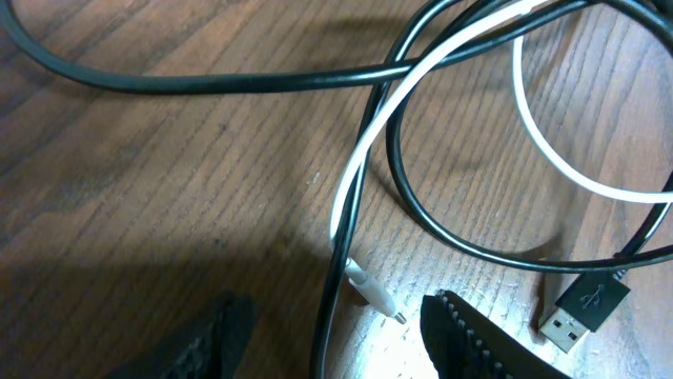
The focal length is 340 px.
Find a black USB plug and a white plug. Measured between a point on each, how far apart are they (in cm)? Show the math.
Black USB plug: at (596, 293), depth ≈ 12.4 cm
White plug: at (368, 285), depth ≈ 11.1 cm
Difference across the image ≈ 8.5 cm
Depth difference = 12.4 - 11.1 = 1.3 cm
Total distance = √(difference across the image² + depth difference²) = √(8.5² + 1.3²) = 8.6 cm
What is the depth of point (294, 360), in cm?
10.7
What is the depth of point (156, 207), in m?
0.106
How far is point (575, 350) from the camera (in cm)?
13.6
